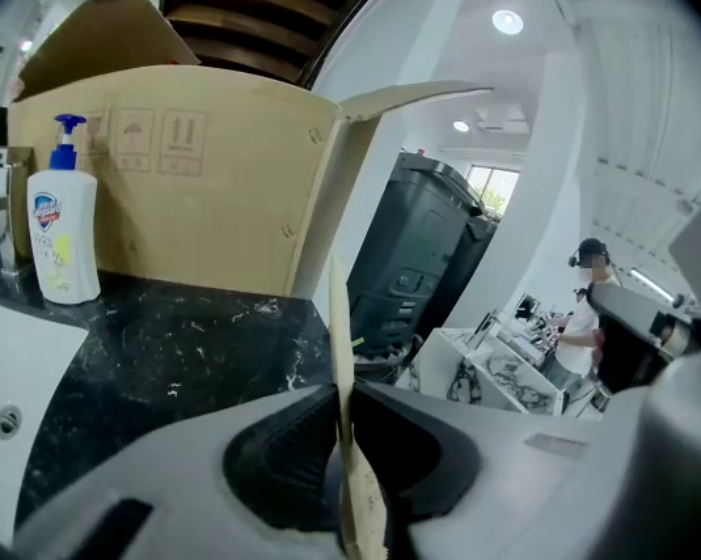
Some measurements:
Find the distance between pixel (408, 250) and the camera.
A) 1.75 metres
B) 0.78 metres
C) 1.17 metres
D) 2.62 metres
B) 0.78 metres

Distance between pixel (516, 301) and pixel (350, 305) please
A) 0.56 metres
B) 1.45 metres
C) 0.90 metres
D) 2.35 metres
C) 0.90 metres

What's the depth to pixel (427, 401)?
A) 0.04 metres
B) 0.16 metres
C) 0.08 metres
C) 0.08 metres

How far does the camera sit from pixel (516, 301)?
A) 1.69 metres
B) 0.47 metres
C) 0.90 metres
C) 0.90 metres

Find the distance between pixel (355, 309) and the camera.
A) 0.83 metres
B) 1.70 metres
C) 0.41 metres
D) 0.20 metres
A) 0.83 metres

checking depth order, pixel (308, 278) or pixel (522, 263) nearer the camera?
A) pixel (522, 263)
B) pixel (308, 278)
B) pixel (308, 278)

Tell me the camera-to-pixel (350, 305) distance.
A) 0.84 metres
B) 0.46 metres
A) 0.84 metres

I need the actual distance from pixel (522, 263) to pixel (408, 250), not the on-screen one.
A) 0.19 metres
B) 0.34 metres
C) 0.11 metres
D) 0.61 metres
D) 0.61 metres

